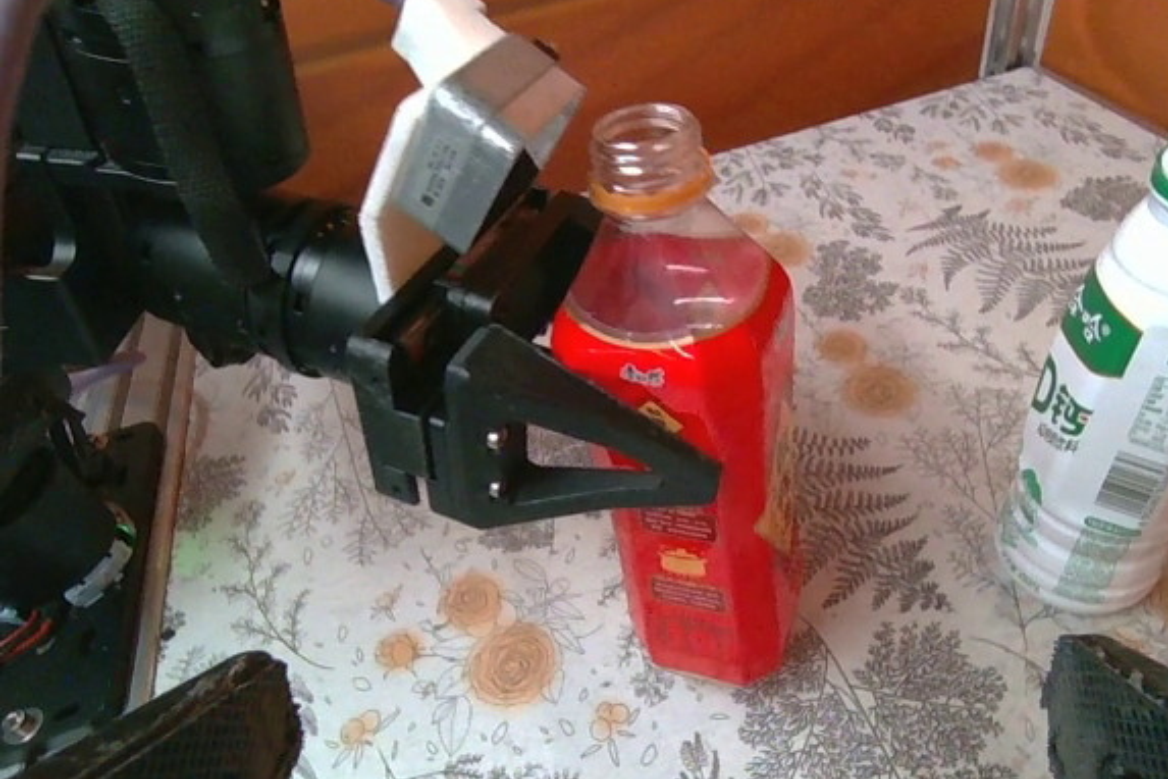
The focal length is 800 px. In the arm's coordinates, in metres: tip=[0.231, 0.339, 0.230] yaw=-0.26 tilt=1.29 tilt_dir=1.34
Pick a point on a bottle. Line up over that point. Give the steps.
Bottle: pixel (1166, 347)
Spot straight below the gripper: below the picture
Error right in the picture ≈ 0.143 m
Error up in the picture ≈ 0.135 m
Picture right, in the arm's axes = (cos(yaw), sin(yaw)) = (cos(-0.26), sin(-0.26)) = (0.966, -0.257)
Picture up, in the arm's axes = (-sin(yaw), cos(yaw)) = (0.257, 0.966)
Move = error right * picture right + error up * picture up = 0.143 * (0.966, -0.257) + 0.135 * (0.257, 0.966) = (0.173, 0.094) m
New position = tip + move = (0.231, 0.339) + (0.173, 0.094) = (0.404, 0.433) m
Distance to move = sqrt(0.173^2 + 0.094^2) = 0.197 m
Lined up to begin with (within 0.02 m)? 0.197 >= 0.02, so no
